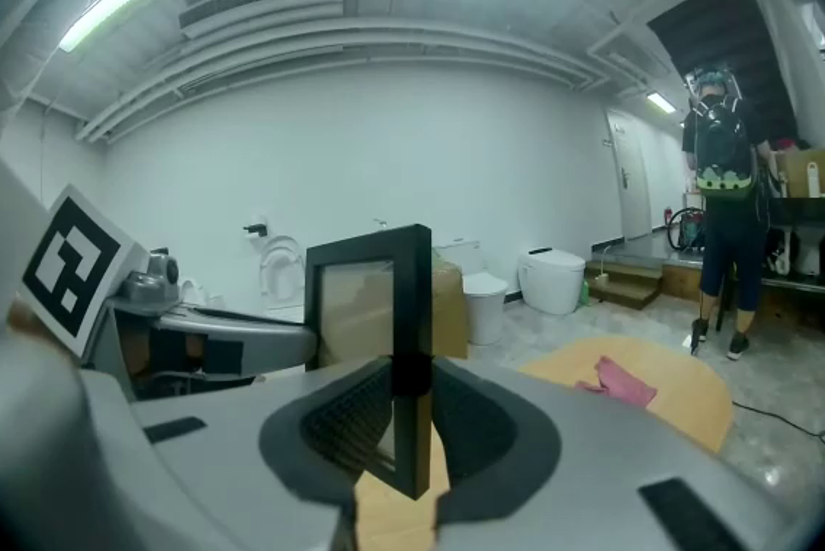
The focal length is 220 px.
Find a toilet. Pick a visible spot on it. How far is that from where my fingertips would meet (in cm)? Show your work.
Where the fingertips would meet: pixel (398, 356), depth ≈ 10.7 cm
Toilet: pixel (485, 291), depth ≈ 130.8 cm
Ahead = object depth - fingertip depth = 130.8 - 10.7 = 120.1 cm
Right of the fingertips ≈ 46.2 cm
Down from the fingertips ≈ 18.7 cm
Total distance = √(ahead² + right² + down²) = √(120.1² + 46.2² + 18.7²) = 130.0 cm
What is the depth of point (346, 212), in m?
1.651
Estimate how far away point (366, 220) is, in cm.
168.2
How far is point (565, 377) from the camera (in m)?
0.429
